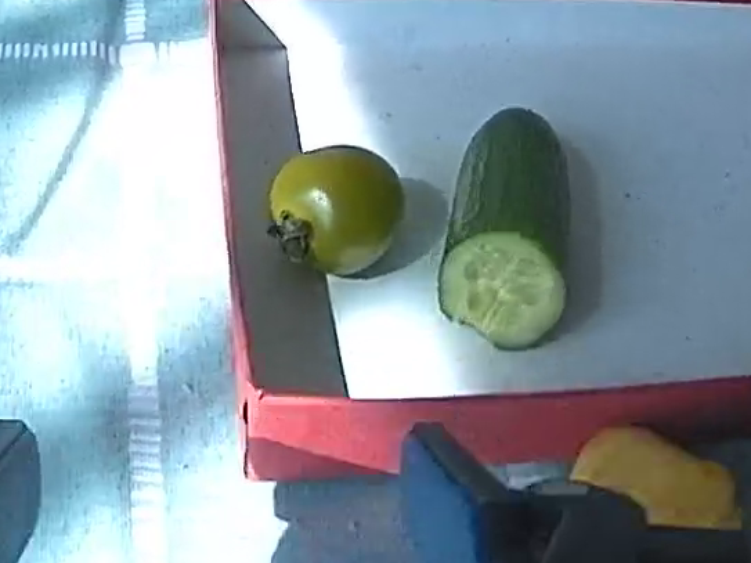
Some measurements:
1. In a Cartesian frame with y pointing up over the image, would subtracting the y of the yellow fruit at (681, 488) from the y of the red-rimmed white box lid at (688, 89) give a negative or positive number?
positive
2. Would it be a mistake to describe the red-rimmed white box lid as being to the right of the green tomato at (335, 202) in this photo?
no
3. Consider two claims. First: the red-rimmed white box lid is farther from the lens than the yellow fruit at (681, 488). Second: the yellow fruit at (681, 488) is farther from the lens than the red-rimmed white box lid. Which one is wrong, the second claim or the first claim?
the second claim
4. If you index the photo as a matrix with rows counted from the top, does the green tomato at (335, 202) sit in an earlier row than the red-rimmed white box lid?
no
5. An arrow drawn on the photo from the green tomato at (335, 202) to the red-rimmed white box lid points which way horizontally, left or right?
right
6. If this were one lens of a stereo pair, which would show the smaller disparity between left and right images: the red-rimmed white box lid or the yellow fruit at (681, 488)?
the red-rimmed white box lid
